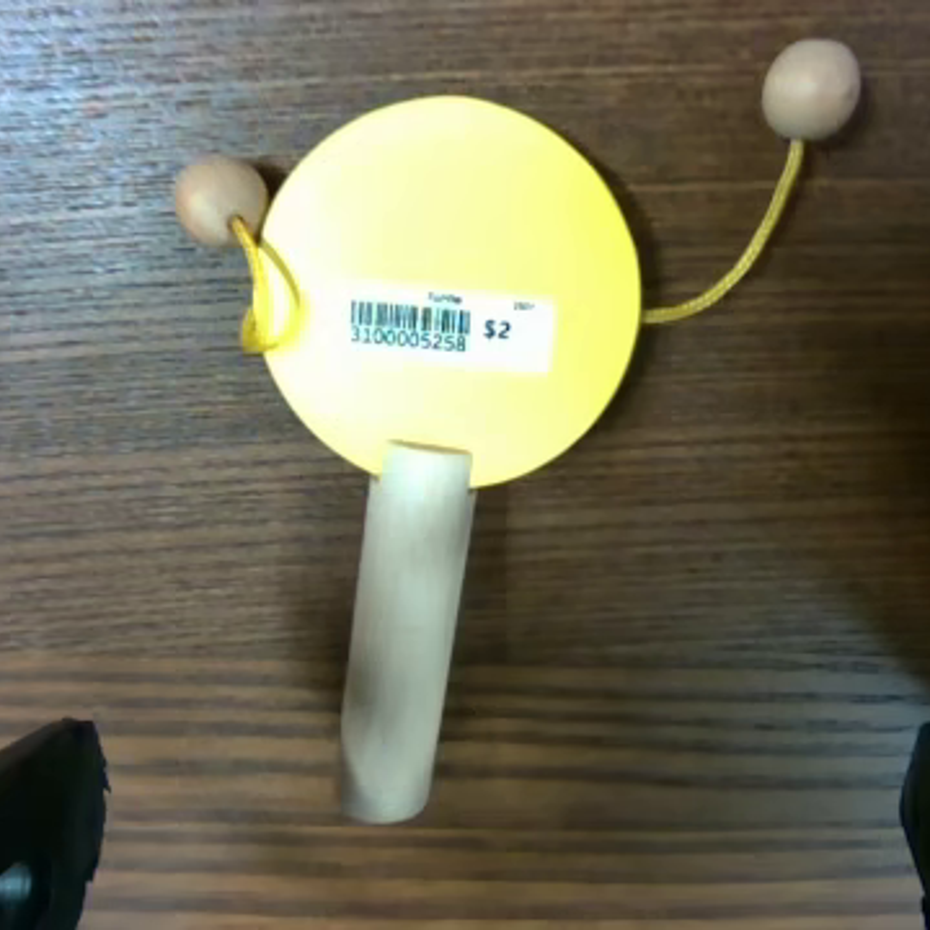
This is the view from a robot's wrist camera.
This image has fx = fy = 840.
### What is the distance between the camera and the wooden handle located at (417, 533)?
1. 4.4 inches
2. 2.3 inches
1

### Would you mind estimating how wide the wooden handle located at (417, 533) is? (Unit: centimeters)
1.3 centimeters

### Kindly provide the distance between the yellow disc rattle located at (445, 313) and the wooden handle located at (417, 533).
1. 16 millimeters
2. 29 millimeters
2

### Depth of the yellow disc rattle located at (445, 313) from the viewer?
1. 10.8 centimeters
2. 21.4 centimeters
1

